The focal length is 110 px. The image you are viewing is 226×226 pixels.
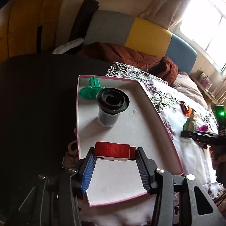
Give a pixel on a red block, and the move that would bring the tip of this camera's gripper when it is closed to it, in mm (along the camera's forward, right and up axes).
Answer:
(113, 150), offset (-25, -3, 8)

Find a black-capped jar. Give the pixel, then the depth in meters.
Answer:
[109,108], 0.173 meters

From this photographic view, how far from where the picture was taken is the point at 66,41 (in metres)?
1.037

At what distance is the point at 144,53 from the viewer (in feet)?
2.562

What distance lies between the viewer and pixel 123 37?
773mm

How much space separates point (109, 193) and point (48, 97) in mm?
256

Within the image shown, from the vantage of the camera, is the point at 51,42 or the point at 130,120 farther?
the point at 51,42

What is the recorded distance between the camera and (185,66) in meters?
0.856

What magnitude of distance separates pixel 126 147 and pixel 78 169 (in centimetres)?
5.3

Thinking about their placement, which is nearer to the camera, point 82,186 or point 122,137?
point 82,186

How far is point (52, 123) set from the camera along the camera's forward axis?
0.643 ft

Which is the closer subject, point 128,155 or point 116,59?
point 128,155

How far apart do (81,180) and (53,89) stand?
26.7 centimetres

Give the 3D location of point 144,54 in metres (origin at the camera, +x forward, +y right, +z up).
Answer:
(0.768, 0.259, 0.492)

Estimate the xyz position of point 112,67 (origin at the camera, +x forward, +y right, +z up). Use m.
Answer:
(0.419, -0.001, 0.188)

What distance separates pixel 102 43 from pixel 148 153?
32.18 inches

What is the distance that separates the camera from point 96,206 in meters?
0.116

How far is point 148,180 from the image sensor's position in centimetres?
6.2

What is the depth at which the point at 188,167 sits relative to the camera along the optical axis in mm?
202
